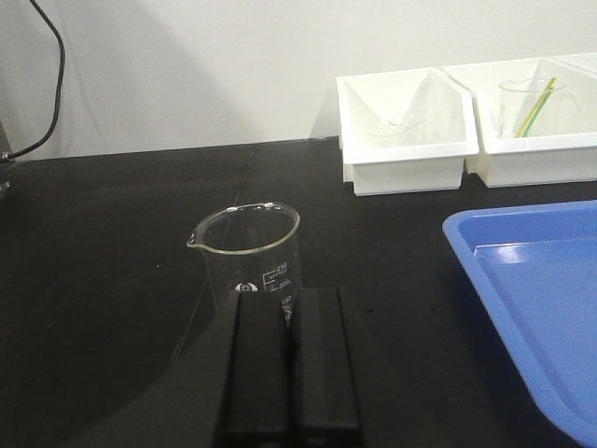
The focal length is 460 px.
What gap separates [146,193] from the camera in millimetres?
681

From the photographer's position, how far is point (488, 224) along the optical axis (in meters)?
0.444

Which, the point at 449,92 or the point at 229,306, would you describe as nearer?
the point at 229,306

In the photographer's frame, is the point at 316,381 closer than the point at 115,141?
Yes

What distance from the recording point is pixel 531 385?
0.265 m

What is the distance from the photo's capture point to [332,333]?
0.092m

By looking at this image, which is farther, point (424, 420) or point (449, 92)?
point (449, 92)

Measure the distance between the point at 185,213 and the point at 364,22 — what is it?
0.423 metres

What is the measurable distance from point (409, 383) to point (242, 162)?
19.95 inches

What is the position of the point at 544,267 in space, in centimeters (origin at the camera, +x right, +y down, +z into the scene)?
(22.7, 5.6, 41.2)

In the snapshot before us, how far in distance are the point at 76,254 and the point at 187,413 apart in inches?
20.60

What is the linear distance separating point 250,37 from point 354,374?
758mm

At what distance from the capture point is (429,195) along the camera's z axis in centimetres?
57.1

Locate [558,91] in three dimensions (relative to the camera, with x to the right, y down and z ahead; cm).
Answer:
(32.8, -13.9, 56.6)

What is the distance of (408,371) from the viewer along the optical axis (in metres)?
0.325

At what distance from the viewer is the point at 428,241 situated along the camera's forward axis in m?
0.476

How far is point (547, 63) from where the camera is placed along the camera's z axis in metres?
0.680
